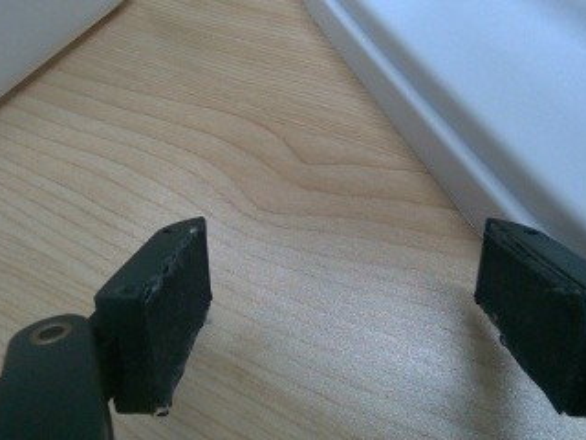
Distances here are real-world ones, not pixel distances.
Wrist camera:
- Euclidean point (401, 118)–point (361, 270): 6.1 centimeters
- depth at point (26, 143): 18.1 centimeters
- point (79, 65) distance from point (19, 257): 11.5 centimeters
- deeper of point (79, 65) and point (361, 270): Point (79, 65)
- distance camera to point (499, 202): 11.0 centimeters
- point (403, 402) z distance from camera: 10.1 centimeters
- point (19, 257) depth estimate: 14.6 centimeters
